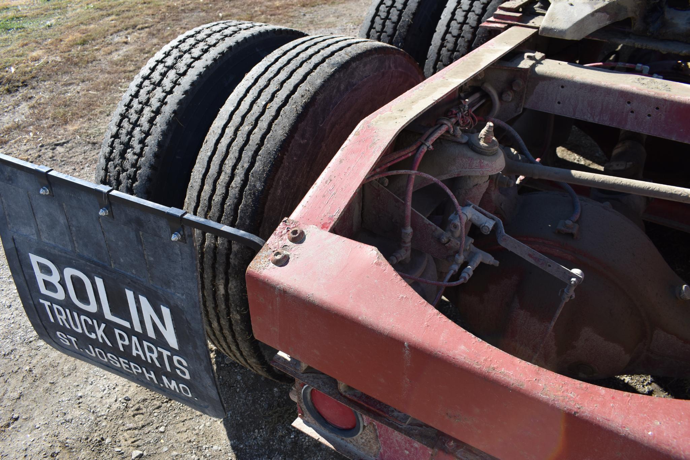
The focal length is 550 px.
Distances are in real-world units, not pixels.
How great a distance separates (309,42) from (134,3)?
6.08 meters

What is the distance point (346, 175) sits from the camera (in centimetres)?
157

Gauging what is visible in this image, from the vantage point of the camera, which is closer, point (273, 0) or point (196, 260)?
point (196, 260)

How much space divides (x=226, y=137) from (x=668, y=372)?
6.44ft

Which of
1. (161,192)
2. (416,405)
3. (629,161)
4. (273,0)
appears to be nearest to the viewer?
(416,405)

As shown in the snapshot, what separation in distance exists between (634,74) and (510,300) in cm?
108

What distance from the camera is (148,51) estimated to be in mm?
5883

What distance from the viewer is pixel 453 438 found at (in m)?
1.54

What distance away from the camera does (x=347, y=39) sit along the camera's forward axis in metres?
2.35

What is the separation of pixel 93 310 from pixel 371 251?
0.86 meters

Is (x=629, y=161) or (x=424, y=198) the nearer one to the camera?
(x=424, y=198)

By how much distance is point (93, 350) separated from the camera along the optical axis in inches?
68.1

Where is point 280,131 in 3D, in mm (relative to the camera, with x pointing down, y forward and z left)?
(-330, 1837, 217)

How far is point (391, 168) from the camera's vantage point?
6.86ft

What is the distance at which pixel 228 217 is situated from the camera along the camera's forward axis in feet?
6.00

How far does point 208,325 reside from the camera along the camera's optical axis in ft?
6.71

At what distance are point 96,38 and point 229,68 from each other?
494 cm

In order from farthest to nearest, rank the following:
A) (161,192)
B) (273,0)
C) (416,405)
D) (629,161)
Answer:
(273,0), (629,161), (161,192), (416,405)

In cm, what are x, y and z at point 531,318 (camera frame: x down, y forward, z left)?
(34, 212, -72)

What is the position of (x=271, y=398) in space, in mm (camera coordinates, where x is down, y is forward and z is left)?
(761, 2479, 333)

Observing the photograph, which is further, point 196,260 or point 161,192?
point 161,192

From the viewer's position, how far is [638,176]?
8.72 ft

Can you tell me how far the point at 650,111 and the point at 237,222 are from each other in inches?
62.7
